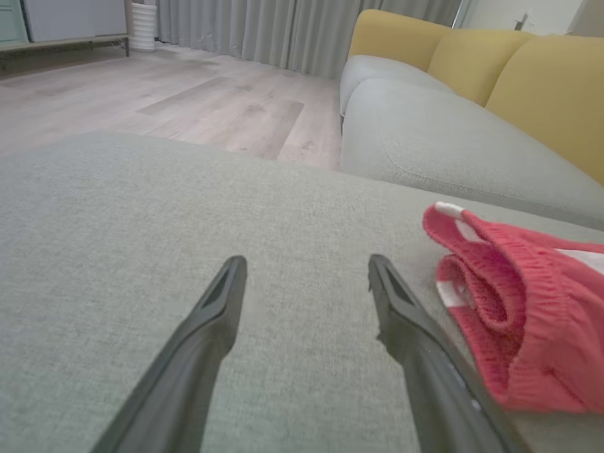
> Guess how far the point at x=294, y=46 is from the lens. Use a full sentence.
The distance from the camera to the point at x=294, y=46 is 3.25 meters.
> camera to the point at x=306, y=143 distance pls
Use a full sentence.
The point at x=306, y=143 lies at roughly 1.53 meters from the camera.
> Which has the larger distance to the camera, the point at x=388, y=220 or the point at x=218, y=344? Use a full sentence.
Of the point at x=388, y=220 and the point at x=218, y=344, the more distant from the viewpoint is the point at x=388, y=220.
